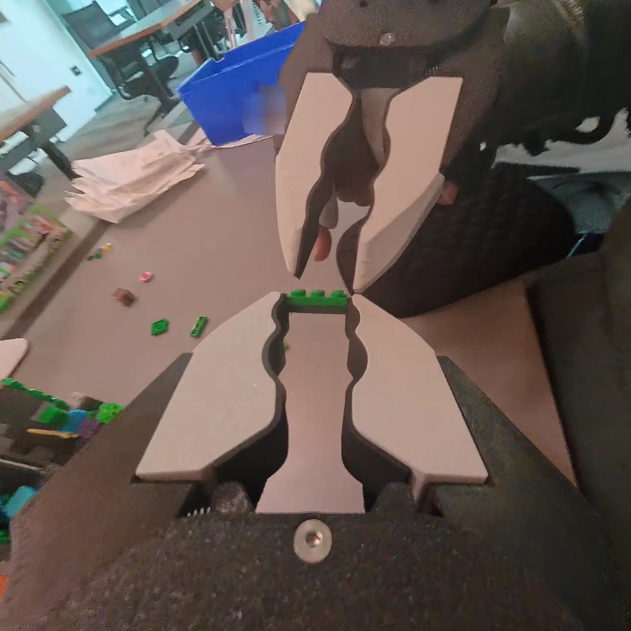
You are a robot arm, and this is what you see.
please estimate depth for the surface at <517, 222>
[meters] Format: JSON -> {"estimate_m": 0.250}
Checking: how far is the surface at <177, 126> from the surface at <517, 222> in meters? Format: JSON -> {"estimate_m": 0.876}
Depth estimate for the surface at <12, 100>, please. [meters] Format: JSON -> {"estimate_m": 4.082}
Find the distance between the surface at <127, 167> and the surface at <12, 100>. [meters] Format: JSON -> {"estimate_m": 5.450}
